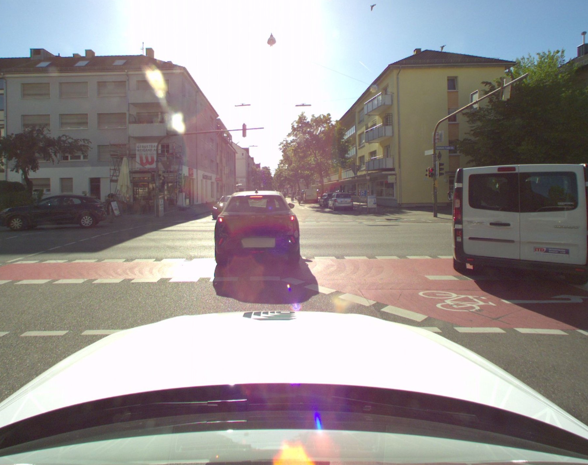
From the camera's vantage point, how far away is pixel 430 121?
2760cm

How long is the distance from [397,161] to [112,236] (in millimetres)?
23739

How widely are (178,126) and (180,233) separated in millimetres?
18416

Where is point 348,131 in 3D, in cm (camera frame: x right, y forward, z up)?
(738, 4363, 1398)

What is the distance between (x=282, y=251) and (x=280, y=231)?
1.88 feet

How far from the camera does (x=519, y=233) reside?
5.37 meters

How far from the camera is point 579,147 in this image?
21.3 meters

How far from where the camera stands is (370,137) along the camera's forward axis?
3033 cm

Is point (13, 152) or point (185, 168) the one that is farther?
point (185, 168)

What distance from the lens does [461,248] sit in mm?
5753

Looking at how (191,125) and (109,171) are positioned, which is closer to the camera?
(109,171)

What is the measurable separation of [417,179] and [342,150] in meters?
10.9

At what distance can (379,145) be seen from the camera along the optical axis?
31.6 metres

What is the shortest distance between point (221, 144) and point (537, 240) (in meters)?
47.1

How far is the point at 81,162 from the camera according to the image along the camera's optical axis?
25880 millimetres

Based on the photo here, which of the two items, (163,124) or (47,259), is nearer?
(47,259)

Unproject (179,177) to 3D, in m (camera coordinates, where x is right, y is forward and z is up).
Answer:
(-10.05, 26.55, 4.73)

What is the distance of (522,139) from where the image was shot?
2132 cm

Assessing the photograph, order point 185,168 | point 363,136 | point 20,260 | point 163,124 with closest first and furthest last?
point 20,260, point 163,124, point 185,168, point 363,136

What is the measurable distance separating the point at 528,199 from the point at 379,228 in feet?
24.6

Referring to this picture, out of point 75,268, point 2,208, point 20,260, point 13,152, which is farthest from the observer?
point 2,208

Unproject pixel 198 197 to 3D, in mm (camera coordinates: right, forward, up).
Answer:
(-10087, 32439, 3614)

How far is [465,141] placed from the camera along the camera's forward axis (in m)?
28.0
